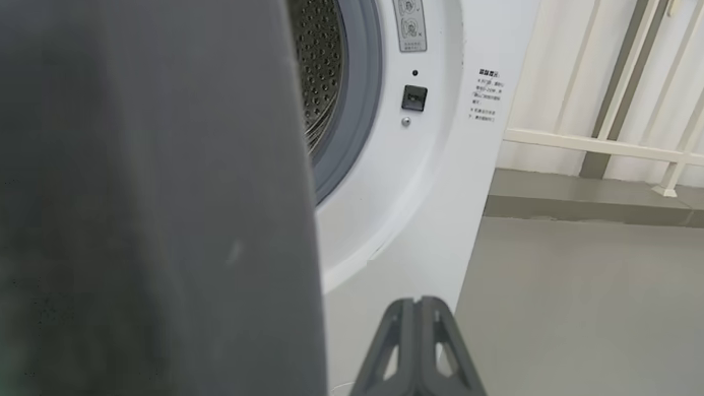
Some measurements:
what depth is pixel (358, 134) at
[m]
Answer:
Pixel (358, 134) appears at a camera distance of 0.452 metres.
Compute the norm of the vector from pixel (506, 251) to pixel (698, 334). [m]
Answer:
The actual distance between pixel (506, 251) and pixel (698, 334) is close to 0.471 metres.
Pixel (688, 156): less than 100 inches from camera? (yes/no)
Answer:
yes
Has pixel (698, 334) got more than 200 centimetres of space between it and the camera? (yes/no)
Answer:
no
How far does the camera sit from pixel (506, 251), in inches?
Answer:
Looking through the camera, pixel (506, 251) is about 48.6 inches away.
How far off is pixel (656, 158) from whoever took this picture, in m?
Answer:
Pixel (656, 158) lies at roughly 1.521 metres from the camera.
